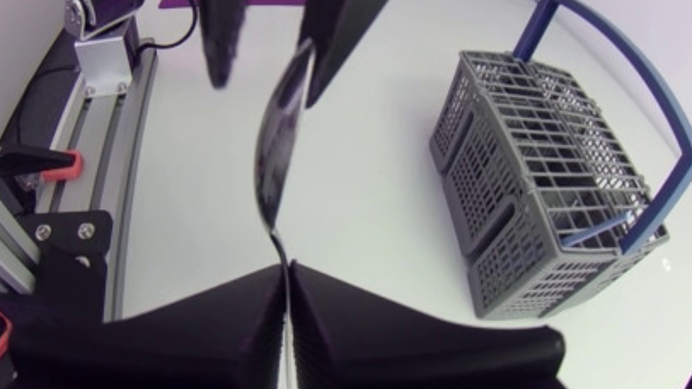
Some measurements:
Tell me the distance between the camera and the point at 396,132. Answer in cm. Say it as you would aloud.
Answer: Forty-three centimetres
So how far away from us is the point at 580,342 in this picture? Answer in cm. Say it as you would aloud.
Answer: Thirty centimetres
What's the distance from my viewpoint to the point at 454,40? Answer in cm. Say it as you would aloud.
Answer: Sixty-one centimetres
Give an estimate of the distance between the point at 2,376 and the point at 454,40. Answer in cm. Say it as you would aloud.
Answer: Seventy-two centimetres
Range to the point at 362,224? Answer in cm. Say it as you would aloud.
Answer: Thirty-five centimetres
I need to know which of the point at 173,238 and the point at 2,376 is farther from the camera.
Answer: The point at 173,238
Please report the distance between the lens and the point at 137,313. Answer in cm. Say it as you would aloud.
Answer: Twenty-six centimetres
